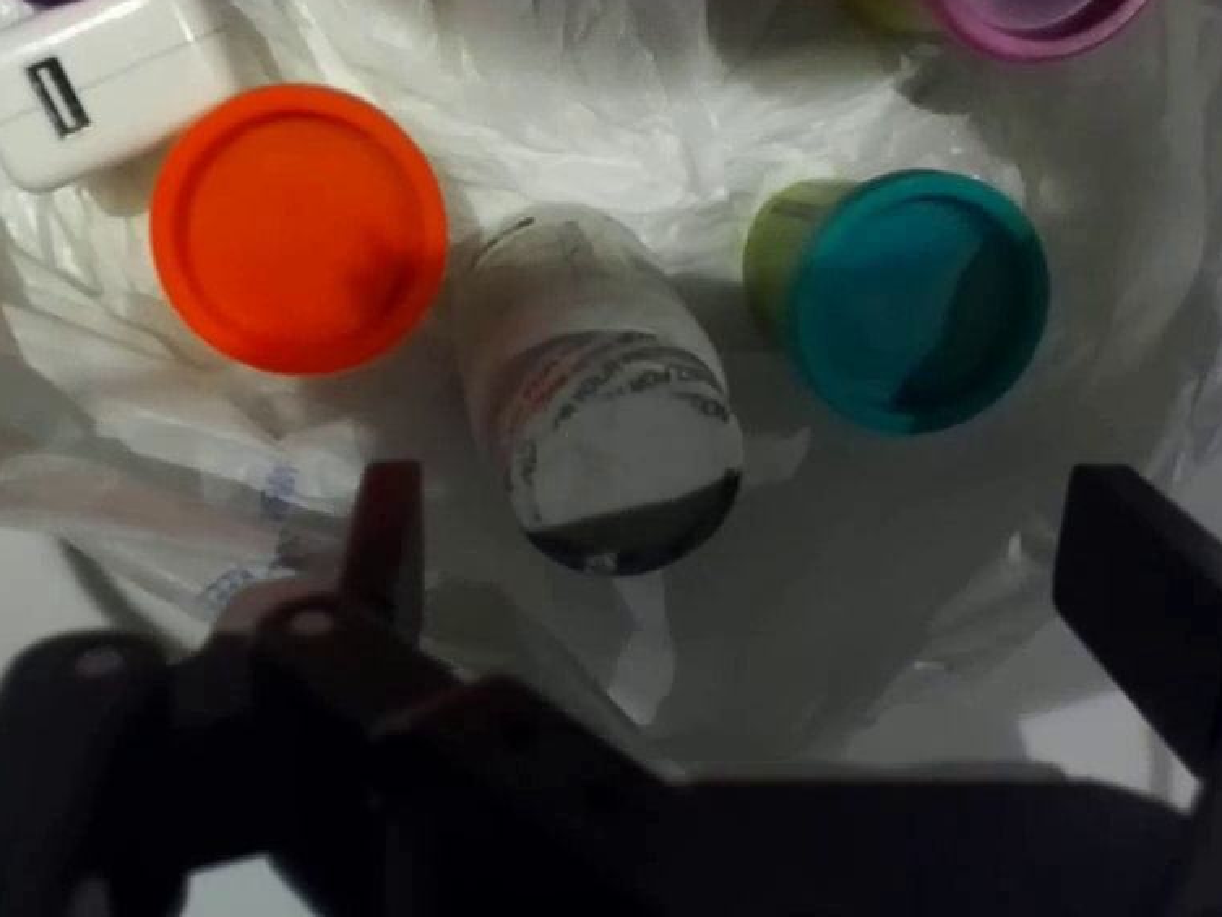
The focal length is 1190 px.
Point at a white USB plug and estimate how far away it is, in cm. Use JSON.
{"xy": [104, 80], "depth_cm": 20.4}
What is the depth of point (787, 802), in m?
0.091
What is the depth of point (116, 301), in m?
0.241
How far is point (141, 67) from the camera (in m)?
0.204
